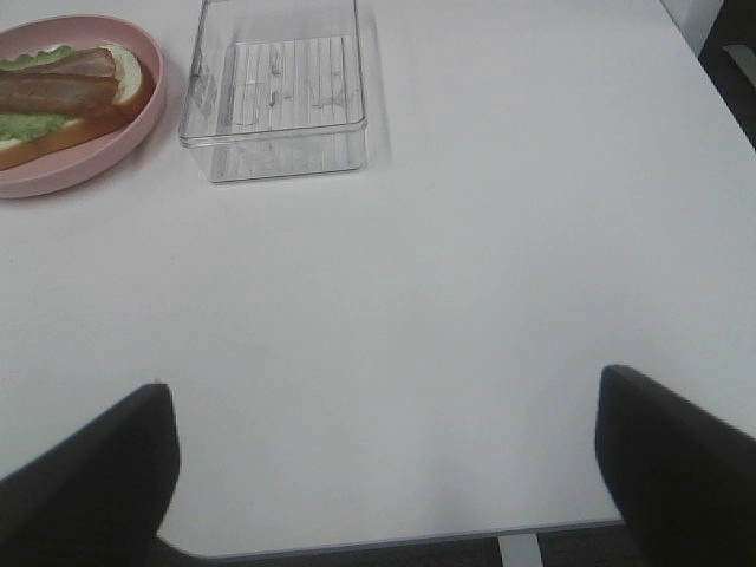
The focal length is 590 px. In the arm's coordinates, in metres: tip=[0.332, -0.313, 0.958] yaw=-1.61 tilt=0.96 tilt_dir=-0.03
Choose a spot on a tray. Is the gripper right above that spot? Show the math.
Tray: at (278, 96)
Going straight down, the gripper lands: below the image
Gap right in the image ≈ -0.079 m
Gap up in the image ≈ 0.358 m
Image right, in the arm's axes = (cos(yaw), sin(yaw)) = (cos(-1.61), sin(-1.61)) = (-0.039, -0.999)
Image up, in the arm's axes = (-sin(yaw), cos(yaw)) = (0.999, -0.039)
Move = gap right × image right + gap up × image up = -0.079 × (-0.039, -0.999) + 0.358 × (0.999, -0.039) = (0.361, 0.065) m
Target = tip + move = (0.332, -0.313) + (0.361, 0.065) = (0.693, -0.248) m
Length of the move = √(0.361² + 0.065²) = 0.367 m
Lined up (within 0.02 m)? 0.367 ≥ 0.02, so no
